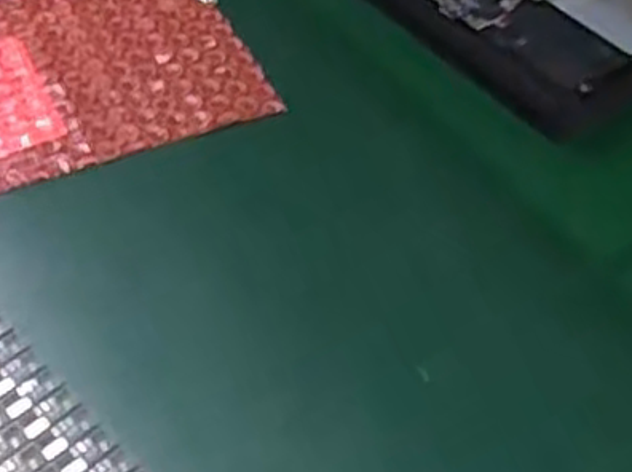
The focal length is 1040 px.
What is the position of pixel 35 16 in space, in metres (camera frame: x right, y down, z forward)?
(-0.128, -0.100, 0.471)

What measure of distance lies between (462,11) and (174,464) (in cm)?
24.3

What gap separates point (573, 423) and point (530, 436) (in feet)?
0.05

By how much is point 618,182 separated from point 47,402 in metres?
0.25

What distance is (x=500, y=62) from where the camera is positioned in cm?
45.8

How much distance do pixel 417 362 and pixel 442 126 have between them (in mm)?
117

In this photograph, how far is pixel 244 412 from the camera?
354mm

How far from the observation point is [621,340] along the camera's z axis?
1.253ft

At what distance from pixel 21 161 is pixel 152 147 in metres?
0.05

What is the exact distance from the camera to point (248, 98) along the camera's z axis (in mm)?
446

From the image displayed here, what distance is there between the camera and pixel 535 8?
47.2cm

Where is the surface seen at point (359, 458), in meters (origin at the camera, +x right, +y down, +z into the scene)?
(0.014, 0.072, 0.343)

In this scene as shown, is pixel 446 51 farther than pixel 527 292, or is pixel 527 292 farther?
pixel 446 51

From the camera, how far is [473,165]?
42.8 cm

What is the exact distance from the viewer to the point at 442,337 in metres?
0.38

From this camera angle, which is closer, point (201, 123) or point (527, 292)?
point (527, 292)

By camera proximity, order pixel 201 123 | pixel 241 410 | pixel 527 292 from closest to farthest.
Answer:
pixel 241 410, pixel 527 292, pixel 201 123

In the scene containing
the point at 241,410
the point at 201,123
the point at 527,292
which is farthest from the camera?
the point at 201,123

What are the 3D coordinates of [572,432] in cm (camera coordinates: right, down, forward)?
(8.5, 6.5, 35.0)

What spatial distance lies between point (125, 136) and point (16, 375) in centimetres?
11.6

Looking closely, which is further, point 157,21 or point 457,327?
point 157,21

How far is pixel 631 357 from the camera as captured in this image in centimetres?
37.6

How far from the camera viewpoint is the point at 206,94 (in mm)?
444
